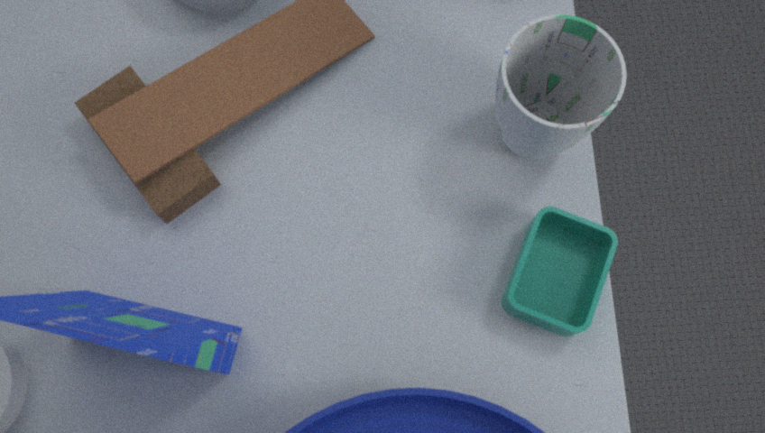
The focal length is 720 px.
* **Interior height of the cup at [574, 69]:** 81 millimetres
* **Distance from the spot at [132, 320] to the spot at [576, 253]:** 262 millimetres
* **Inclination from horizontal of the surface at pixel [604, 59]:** 87°
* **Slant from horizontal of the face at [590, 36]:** 89°
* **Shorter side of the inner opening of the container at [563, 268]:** 44 millimetres
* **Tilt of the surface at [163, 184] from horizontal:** 0°
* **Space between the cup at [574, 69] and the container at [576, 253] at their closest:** 32 millimetres
